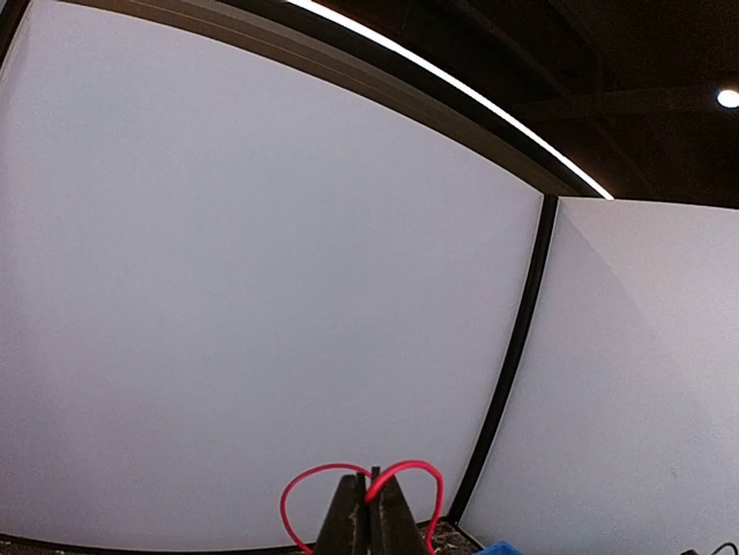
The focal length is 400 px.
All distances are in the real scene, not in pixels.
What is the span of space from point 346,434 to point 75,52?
850 millimetres

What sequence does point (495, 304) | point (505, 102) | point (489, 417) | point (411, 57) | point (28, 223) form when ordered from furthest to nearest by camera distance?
1. point (505, 102)
2. point (411, 57)
3. point (489, 417)
4. point (495, 304)
5. point (28, 223)

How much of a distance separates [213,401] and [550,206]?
919mm

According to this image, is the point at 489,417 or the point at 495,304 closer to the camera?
the point at 495,304

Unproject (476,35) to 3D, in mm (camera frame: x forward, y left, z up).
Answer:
(2591, -904, 1892)

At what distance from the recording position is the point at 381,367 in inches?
31.14

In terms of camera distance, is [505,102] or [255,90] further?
[505,102]

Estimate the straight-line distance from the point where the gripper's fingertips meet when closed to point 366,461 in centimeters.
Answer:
80.4

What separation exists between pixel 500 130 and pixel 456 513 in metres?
3.347

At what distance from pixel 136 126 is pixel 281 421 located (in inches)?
22.13

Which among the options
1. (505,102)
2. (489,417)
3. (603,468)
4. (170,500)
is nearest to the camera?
(170,500)

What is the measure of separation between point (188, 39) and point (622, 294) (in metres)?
0.987

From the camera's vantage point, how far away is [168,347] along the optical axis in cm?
57.8

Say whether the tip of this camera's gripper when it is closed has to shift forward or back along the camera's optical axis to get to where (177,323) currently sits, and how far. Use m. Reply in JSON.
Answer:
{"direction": "forward", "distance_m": 0.487}

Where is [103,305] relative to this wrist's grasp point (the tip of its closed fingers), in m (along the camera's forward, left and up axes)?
(0.425, 0.394, 0.014)

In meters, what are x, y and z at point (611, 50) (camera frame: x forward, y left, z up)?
(1.962, -1.673, 1.521)

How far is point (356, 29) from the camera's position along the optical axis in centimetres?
212.5

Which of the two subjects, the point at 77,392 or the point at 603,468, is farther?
the point at 603,468

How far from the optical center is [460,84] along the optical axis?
8.403 feet

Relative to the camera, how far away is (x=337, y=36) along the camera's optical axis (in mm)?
2604

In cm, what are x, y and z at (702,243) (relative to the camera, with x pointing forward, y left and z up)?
(60.3, -70.8, 7.4)

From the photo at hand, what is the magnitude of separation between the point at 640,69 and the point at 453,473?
9.045 feet

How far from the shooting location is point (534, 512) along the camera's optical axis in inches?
32.25

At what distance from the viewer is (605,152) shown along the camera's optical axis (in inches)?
124.77

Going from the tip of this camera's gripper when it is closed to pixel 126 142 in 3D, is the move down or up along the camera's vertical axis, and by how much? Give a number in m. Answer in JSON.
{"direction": "up", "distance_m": 0.256}

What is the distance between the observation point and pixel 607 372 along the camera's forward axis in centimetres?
75.6

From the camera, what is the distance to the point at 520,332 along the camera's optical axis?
3.207ft
